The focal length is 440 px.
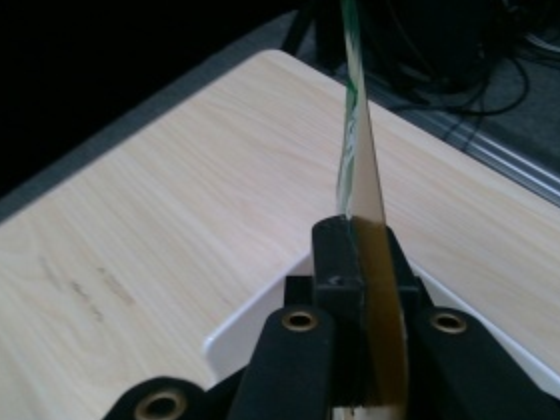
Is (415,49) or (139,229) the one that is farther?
(415,49)

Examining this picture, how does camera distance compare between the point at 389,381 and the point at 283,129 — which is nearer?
the point at 389,381

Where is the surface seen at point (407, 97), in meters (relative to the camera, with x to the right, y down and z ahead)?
(0.418, -0.372, 1.414)

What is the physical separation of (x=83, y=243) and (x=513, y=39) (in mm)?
1555

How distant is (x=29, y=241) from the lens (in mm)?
411

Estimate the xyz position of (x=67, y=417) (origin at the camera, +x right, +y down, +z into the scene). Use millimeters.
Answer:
(-153, 150, 318)

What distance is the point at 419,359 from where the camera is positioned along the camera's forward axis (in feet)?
0.216

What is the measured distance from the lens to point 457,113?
1348 mm

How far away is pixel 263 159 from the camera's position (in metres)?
0.435

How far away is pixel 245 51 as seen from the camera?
136.4cm

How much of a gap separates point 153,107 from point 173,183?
0.904m

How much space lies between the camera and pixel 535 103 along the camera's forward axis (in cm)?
133.3

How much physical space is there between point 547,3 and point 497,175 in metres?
1.457

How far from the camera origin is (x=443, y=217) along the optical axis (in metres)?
0.374

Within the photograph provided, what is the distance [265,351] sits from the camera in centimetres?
6.3

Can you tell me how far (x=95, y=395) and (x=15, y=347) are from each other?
0.084m

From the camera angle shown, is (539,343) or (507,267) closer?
(539,343)

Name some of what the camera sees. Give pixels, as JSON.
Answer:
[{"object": "packet", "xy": [361, 159]}, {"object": "tray", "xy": [255, 329]}]
